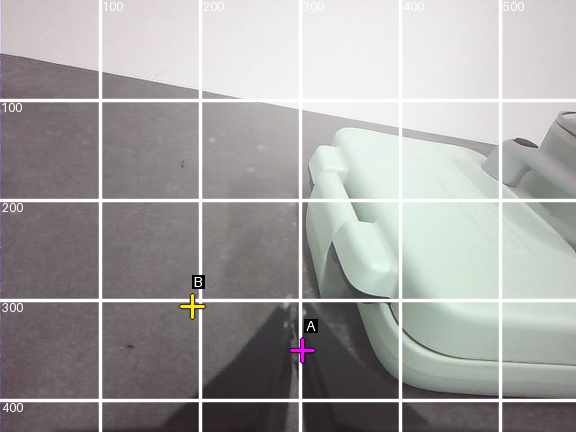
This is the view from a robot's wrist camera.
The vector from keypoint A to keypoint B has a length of 19.6 centimeters.
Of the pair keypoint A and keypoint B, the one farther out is keypoint B.
